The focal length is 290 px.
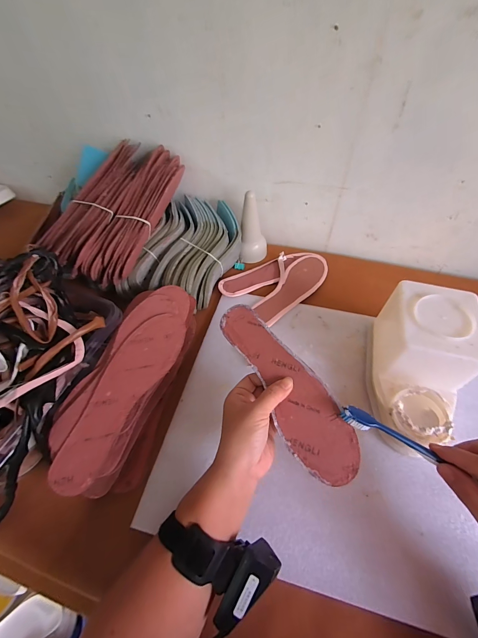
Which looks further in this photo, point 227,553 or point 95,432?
point 95,432

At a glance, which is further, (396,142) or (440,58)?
(396,142)

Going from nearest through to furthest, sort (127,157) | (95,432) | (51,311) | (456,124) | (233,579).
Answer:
(233,579)
(95,432)
(51,311)
(456,124)
(127,157)

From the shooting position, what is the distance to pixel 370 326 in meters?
0.478

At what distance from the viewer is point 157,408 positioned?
0.397 meters

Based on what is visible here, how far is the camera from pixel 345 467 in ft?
0.907

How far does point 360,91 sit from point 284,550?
58.2 cm

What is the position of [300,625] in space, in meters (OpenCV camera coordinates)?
(0.060, 0.296, 0.278)

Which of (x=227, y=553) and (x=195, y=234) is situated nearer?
(x=227, y=553)

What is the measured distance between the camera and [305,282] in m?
0.547

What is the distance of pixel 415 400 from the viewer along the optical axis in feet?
1.269

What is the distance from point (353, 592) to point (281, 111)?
0.619m

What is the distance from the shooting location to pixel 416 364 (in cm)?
36.0

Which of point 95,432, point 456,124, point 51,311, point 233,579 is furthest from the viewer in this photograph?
point 456,124

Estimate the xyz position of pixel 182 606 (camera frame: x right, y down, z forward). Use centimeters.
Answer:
(-4.7, 23.8, 23.8)

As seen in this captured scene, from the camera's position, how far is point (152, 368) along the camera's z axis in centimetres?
35.3

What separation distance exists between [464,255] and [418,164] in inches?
8.20

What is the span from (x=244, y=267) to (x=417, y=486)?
0.437 meters

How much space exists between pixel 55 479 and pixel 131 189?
0.433 meters

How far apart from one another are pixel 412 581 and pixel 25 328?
49.3 centimetres

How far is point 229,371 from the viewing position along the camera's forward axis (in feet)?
1.364

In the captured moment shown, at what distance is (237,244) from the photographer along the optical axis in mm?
536

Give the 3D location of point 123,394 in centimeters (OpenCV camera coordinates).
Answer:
(-13.4, 8.7, 33.3)
